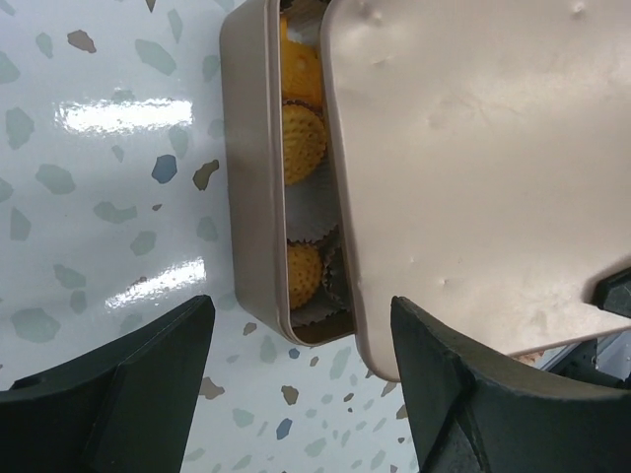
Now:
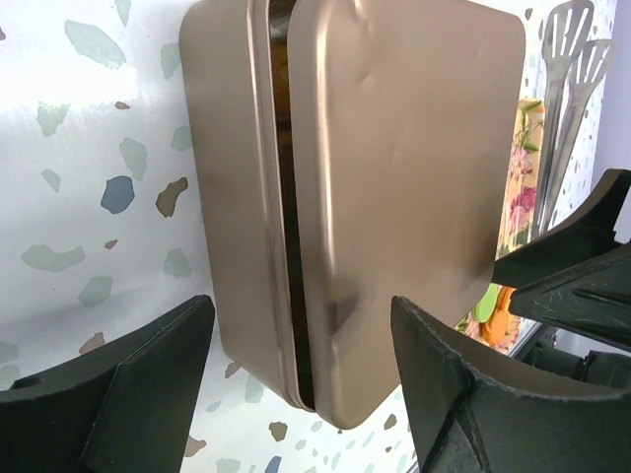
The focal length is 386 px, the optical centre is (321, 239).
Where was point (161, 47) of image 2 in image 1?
[203, 58]
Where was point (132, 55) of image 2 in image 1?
[181, 65]
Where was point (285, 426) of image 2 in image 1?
[296, 391]
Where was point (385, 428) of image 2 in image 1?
[398, 417]
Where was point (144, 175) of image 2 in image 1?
[185, 156]
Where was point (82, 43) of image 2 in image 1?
[146, 55]
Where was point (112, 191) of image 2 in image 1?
[161, 166]
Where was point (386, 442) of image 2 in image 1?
[399, 433]
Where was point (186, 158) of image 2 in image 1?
[219, 144]
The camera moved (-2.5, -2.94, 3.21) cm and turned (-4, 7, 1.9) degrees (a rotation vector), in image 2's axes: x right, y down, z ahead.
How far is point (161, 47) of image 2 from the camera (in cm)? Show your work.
In image 1: (203, 58)
Lens distortion: small
With the camera's turn undone = (203, 58) rotated by (4, -7, -1.9) degrees = (136, 19)
Shift in y = 19 - 47 = -28 px
Pixels from centre = 19 - 239 = -220 px
Depth = (focal length * move down - pixels from centre * move ahead) / shift = (386 * (-2.94) - (-220) * 3.21) / (-28) = (-1134.84 - (-706.2)) / (-28) = -428.64 / (-28) = 15.3 cm
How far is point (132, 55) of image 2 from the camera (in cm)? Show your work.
In image 1: (181, 65)
Lens distortion: small
With the camera's turn undone = (181, 65) rotated by (4, -7, -1.9) degrees = (112, 26)
Shift in y = 26 - 55 = -29 px
Pixels from centre = 26 - 239 = -213 px
Depth = (focal length * move down - pixels from centre * move ahead) / shift = (386 * (-2.94) - (-213) * 3.21) / (-29) = (-1134.84 - (-683.73)) / (-29) = -451.11 / (-29) = 15.6 cm
